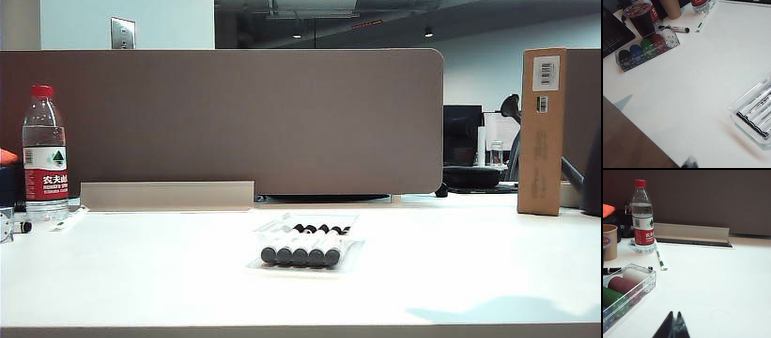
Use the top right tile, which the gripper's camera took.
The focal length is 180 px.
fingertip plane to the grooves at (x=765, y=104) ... 23.4 centimetres
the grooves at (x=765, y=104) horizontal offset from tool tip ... right: 11.7 centimetres
